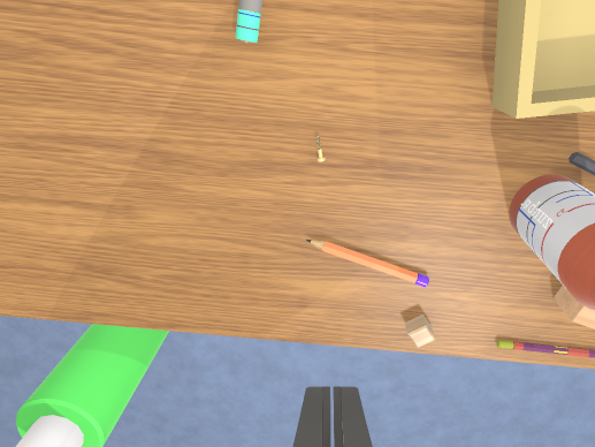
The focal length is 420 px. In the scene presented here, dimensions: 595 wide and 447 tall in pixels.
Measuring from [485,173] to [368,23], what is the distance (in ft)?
0.443

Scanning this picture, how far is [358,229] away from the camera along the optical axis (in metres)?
0.337

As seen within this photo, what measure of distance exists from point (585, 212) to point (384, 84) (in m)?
0.149

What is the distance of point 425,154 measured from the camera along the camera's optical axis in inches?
12.11

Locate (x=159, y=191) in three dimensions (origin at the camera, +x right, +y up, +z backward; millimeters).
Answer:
(-109, 25, -340)

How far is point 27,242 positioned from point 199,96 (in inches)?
7.99

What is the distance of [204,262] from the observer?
1.190 feet

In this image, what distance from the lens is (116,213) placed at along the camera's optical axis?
1.153 feet

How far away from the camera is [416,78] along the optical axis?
287 millimetres

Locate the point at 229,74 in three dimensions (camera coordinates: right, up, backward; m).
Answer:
(-0.047, 0.103, -0.298)

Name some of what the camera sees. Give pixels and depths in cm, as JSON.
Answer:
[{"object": "bolt", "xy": [320, 150], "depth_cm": 30.9}, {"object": "cube", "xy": [420, 331], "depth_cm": 35.0}, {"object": "pencil", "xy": [371, 263], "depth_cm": 33.8}]

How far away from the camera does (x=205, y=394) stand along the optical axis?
1440mm

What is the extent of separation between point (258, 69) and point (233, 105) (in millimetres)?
31

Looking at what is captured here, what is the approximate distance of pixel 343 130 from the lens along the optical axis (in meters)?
0.306

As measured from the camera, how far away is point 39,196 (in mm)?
351
